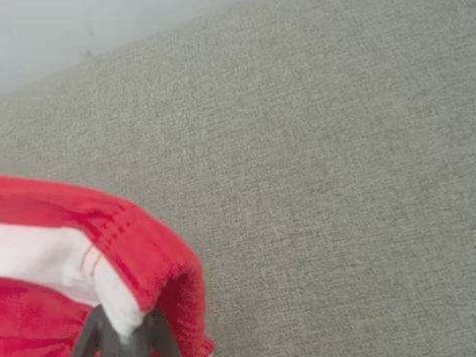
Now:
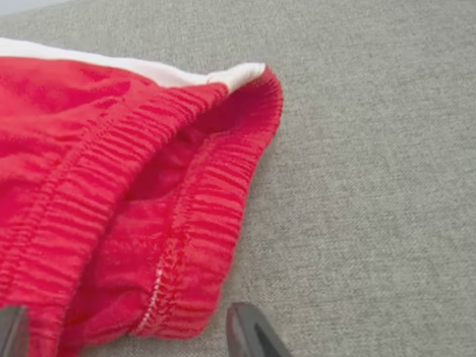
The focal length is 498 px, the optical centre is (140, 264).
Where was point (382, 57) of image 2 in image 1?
[404, 148]
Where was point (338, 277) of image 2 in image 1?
out of view
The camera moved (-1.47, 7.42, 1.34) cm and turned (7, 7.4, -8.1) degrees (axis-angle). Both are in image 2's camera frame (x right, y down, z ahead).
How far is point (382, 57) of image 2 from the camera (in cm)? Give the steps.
Same point in image 1: (404, 148)
Lens distortion: small
Corrected for the turn = (404, 148) rotated by (-7, -7.4, 8.1) degrees = (332, 246)
Disparity in y = 246 - 57 = 189 px
Pixels from centre = 246 - 264 = -18 px
Depth = (focal length * move down - pixels from centre * move ahead) / disparity = (498 * 7.42 - (-18) * 1.34) / 189 = (3695.16 - (-24.12)) / 189 = 3719.28 / 189 = 19.7 cm
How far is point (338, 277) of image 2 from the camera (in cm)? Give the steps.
Same point in image 1: out of view, so can't triangulate
Depth by eye: about 13.8 cm
